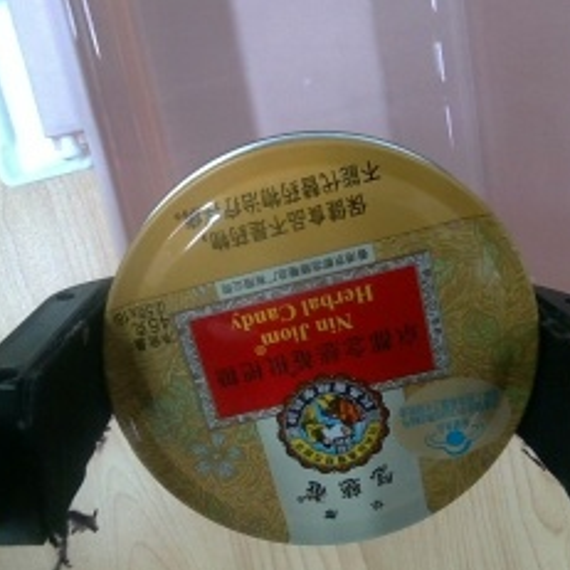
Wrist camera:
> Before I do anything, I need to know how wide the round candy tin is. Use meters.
around 0.067 meters
